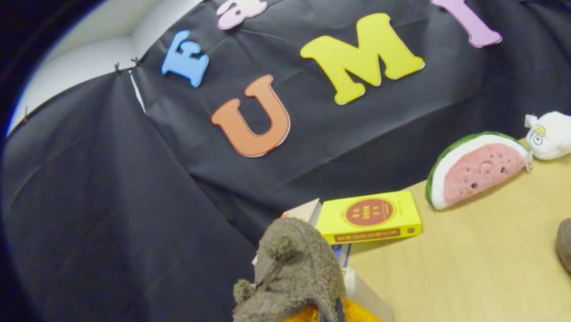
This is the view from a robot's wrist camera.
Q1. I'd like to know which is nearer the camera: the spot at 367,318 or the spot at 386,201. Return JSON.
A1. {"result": "spot at 367,318"}

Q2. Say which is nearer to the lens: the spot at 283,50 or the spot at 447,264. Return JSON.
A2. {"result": "spot at 447,264"}

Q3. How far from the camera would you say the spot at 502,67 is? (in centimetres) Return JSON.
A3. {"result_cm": 45.6}

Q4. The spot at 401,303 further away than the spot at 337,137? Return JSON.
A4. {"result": false}

